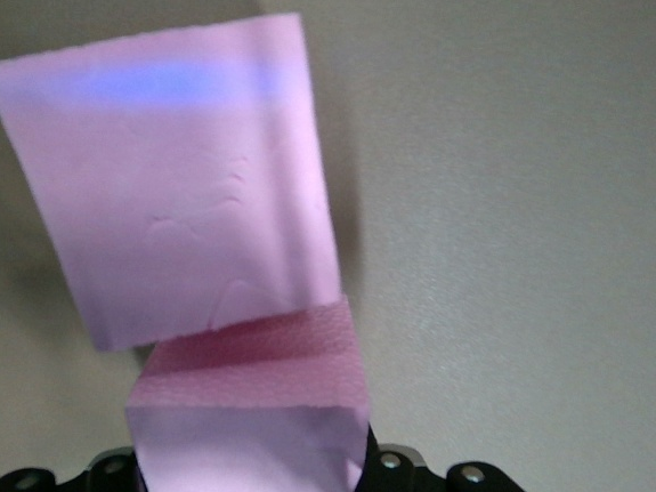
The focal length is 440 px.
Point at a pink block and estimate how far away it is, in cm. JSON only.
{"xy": [249, 414], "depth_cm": 10.5}
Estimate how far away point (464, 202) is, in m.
0.153
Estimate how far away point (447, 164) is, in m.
0.149
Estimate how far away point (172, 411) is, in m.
0.104
